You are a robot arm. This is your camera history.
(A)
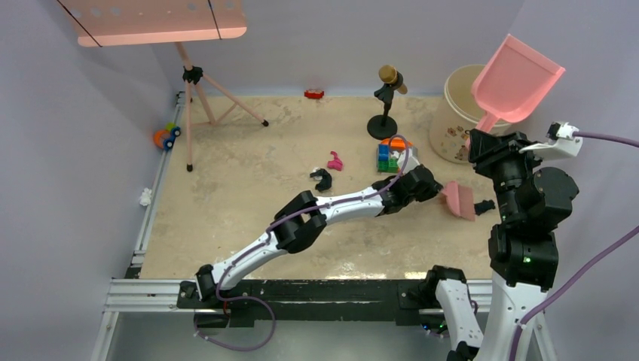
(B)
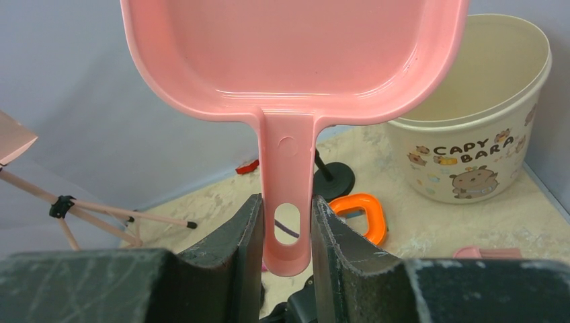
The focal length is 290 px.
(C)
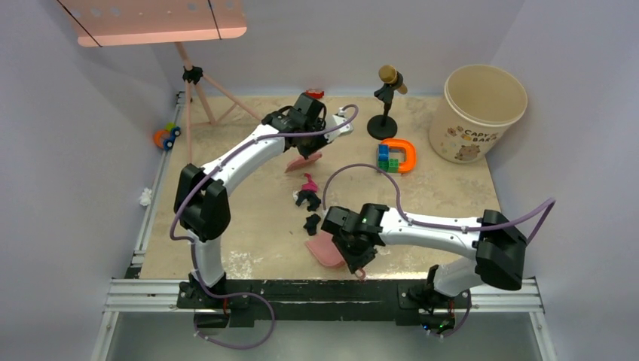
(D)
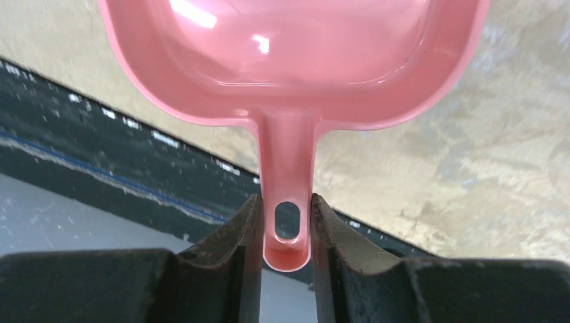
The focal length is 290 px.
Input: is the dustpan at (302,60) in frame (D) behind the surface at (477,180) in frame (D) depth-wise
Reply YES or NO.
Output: NO
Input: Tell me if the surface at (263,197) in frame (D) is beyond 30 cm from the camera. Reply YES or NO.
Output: NO
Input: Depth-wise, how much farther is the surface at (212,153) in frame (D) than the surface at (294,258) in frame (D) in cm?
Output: 5.8 cm
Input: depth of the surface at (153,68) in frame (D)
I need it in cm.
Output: 12.7 cm
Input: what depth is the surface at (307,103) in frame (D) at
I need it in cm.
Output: 13.5 cm
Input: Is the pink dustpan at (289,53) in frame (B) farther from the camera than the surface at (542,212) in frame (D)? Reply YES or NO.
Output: NO
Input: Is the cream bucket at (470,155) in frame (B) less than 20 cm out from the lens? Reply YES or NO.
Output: NO
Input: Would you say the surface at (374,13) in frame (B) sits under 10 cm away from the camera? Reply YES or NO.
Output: NO
